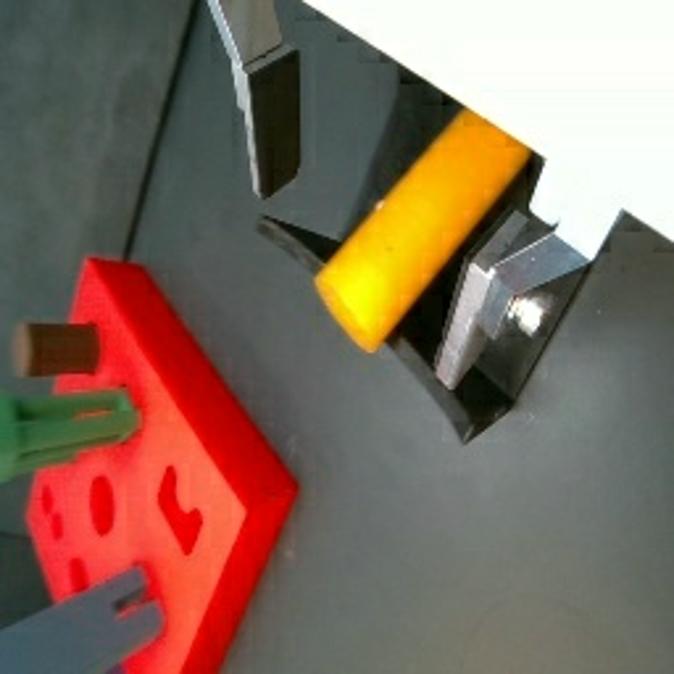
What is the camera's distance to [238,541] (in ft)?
0.81

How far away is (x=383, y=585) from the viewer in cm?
24.3

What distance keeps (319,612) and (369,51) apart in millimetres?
267

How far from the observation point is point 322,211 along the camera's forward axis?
0.875 feet

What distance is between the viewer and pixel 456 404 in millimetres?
150

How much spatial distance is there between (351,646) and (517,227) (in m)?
0.22

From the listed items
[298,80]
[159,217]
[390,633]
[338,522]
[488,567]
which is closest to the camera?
[298,80]

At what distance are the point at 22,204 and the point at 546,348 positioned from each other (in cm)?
41.9

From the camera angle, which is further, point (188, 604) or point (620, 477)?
point (188, 604)

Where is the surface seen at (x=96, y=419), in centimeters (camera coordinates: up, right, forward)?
(-4.0, -15.6, 27.4)

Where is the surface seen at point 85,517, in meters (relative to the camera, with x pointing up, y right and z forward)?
(-0.112, -0.205, 0.344)

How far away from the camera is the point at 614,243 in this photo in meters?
0.18

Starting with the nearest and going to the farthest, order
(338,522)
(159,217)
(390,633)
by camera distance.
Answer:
(390,633)
(338,522)
(159,217)

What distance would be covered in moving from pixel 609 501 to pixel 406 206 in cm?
13.2

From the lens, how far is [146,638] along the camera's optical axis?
0.894ft

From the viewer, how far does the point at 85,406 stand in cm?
28.0

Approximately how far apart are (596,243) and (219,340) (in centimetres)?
27.4

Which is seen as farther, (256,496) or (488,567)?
(256,496)

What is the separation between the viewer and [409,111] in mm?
225

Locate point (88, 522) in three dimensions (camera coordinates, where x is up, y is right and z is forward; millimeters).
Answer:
(-115, -202, 342)

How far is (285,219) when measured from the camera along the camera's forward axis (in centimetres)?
28.4

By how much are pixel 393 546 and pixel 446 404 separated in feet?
0.36

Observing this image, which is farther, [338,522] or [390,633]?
[338,522]
